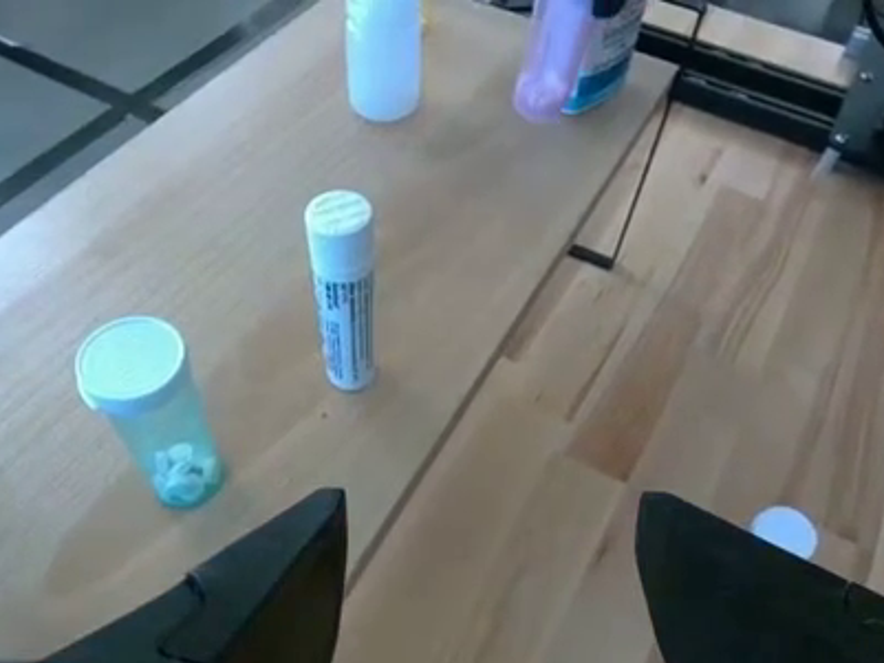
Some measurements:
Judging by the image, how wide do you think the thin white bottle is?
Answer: 1.7 cm
